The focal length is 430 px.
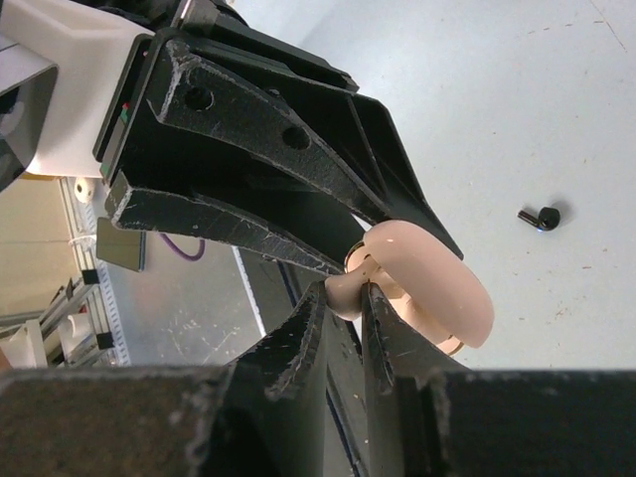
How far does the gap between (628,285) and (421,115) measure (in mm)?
213

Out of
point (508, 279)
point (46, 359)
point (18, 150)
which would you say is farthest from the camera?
point (46, 359)

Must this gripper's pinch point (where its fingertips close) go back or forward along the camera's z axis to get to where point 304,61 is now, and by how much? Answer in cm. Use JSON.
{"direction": "forward", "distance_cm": 2.0}

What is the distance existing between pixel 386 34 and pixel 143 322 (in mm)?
565

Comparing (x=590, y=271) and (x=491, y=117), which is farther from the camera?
(x=491, y=117)

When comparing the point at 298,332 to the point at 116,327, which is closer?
the point at 298,332

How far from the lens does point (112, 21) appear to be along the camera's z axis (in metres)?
0.132

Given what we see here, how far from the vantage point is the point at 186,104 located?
125mm

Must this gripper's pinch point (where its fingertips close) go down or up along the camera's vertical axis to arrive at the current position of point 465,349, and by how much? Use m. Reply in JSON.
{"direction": "down", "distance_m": 0.078}

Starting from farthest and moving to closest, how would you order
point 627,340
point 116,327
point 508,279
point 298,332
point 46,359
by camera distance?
point 46,359
point 116,327
point 508,279
point 627,340
point 298,332

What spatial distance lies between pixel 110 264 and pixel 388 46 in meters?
0.616

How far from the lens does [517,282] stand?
32.9 centimetres

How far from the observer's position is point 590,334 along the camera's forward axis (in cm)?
29.5

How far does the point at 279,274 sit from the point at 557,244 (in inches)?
11.62

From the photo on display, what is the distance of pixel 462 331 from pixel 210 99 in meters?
0.104

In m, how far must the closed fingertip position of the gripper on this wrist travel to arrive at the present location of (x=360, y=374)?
0.307

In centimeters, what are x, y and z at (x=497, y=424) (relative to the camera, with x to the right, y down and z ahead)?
(1.3, 1.4, 3.0)

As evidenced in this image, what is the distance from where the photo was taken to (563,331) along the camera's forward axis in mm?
307

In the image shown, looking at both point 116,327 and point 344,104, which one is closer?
point 344,104

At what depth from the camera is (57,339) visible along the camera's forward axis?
94.2 centimetres

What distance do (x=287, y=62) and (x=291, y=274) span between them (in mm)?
343

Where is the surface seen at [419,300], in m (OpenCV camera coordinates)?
(0.033, 0.020, 0.137)

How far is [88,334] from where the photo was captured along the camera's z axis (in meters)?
0.845

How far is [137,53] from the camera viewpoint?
5.24 inches

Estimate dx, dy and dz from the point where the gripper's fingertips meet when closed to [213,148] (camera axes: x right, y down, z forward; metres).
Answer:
(-0.049, -0.051, 0.012)

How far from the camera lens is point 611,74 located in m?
0.284

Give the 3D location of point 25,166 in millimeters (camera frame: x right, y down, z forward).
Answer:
(-94, -23, 143)
